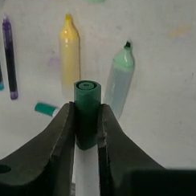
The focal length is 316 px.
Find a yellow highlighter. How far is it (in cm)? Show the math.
Position in the image: (69, 51)
Endpoints: (60, 57), (80, 56)
Span in pixels = sqrt((80 - 60)**2 + (57 - 56)**2) = 20 px
Real span ~ 2.3 cm
Distance = focal length * real span / span in pixels = 316 * 2.3 / 20 = 36.3 cm
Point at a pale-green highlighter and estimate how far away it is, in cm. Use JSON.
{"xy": [120, 79], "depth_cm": 33.9}
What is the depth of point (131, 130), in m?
0.374
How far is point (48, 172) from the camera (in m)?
0.073
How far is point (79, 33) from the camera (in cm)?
35.6
